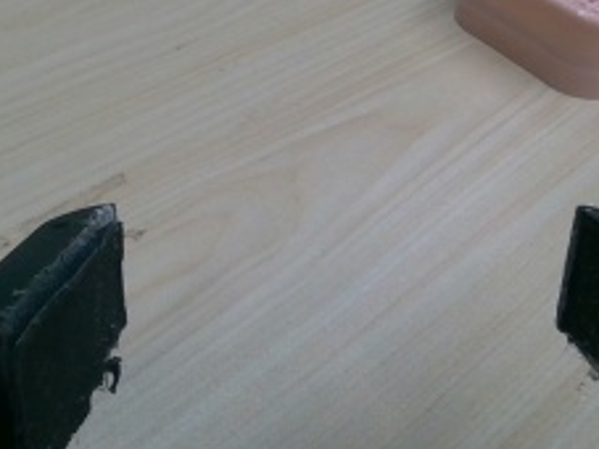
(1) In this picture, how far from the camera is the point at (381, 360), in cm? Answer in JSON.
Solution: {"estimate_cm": 17.1}
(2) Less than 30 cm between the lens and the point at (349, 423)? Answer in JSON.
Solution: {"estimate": true}
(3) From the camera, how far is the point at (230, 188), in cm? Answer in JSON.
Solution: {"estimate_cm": 21.0}
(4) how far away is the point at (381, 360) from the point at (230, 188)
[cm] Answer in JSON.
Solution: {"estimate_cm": 8.2}
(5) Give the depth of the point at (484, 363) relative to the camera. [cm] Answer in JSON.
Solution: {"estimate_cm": 17.0}
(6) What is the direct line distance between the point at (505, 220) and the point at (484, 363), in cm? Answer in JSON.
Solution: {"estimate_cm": 5.5}
